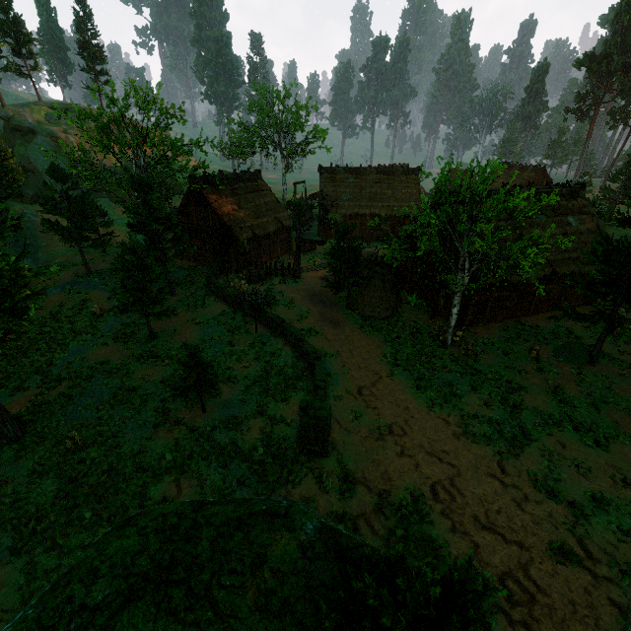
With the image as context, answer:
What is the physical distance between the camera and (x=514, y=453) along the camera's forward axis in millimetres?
12453

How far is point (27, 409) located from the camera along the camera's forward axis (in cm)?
1462

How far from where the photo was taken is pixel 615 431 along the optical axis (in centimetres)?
1304

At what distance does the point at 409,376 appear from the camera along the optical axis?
16.7 m

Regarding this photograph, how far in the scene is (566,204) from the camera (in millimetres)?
22297

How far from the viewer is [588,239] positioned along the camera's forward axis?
71.6 ft

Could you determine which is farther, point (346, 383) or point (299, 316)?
point (299, 316)

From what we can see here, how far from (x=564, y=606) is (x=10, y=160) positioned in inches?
1885

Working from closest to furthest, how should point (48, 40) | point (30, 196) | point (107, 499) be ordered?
point (107, 499), point (30, 196), point (48, 40)

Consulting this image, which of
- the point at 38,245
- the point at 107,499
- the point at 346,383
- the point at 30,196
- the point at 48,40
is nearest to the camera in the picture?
the point at 107,499

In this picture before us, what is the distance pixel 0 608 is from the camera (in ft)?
25.3

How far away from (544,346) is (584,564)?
40.6ft

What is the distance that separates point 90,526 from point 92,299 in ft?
63.2

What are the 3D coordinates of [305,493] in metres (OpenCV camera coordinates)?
(-0.36, 6.11, 10.84)

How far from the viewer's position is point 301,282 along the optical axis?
2720cm

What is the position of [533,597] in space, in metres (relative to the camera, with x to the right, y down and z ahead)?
(5.78, 7.47, 8.34)

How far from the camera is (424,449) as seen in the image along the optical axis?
12750 mm

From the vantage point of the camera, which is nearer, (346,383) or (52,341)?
(346,383)

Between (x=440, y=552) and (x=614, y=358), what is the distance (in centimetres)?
1567

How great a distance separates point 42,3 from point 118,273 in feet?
314

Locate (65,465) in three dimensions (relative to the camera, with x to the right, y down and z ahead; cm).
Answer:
(-935, 563, 1180)

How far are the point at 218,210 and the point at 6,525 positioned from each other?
75.6 ft

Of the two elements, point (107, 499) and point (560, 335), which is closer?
point (107, 499)
